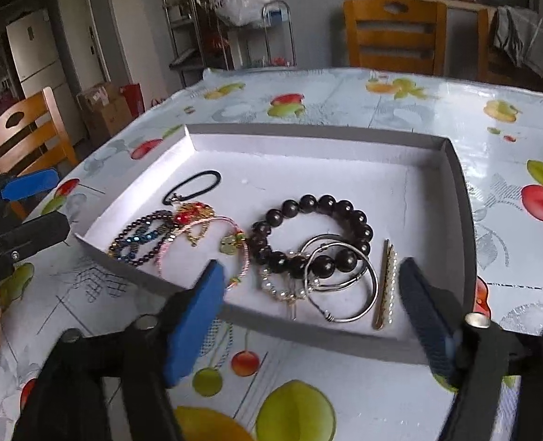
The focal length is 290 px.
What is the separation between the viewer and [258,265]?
20.5 cm

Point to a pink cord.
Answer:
[243, 250]

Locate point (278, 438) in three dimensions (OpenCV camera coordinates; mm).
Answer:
(-1, 115, 120)

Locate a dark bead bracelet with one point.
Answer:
(312, 234)

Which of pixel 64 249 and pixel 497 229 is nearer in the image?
pixel 497 229

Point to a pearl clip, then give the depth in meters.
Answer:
(384, 283), 0.173 meters

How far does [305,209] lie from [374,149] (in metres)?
0.10

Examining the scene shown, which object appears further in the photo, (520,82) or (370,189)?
(520,82)

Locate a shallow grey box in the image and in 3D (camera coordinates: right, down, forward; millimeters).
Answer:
[464,212], at (128, -3, 162)

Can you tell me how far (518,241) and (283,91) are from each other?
16.56 inches

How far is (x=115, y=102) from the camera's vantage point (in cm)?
174.9

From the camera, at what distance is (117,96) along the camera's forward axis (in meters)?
1.77

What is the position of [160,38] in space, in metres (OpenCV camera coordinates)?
(-1.034, -1.548, 2.044)

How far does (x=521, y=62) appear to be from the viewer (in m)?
0.60

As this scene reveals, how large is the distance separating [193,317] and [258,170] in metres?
0.22

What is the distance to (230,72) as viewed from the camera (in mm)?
619

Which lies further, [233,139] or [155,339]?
[233,139]

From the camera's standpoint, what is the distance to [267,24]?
991mm

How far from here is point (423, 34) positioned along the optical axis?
83.9 cm

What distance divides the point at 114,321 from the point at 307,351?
0.15 metres

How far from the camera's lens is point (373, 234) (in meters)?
0.20

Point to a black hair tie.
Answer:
(192,186)
